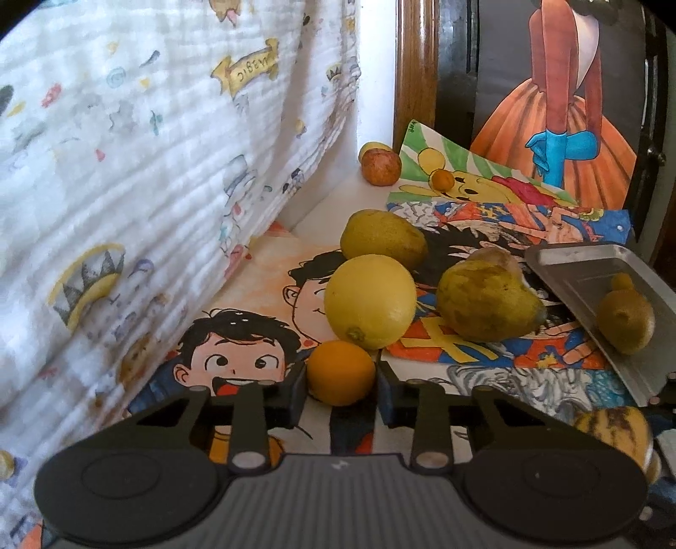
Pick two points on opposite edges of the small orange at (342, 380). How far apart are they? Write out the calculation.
Physical size ≈ 3.1 cm
Opposite edges: (336, 340), (346, 405)
Apparent size = √((346 - 336)² + (405 - 340)²) = 66 px
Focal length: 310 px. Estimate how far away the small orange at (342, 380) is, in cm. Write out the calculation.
Distance = focal length × physical size / apparent size = 310 × 3.1 / 66 = 14.6 cm
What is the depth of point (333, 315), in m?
0.175
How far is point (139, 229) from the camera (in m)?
0.104
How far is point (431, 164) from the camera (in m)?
0.512
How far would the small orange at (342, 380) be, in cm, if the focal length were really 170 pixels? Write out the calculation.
Distance = focal length × physical size / apparent size = 170 × 3.1 / 66 = 8.0 cm
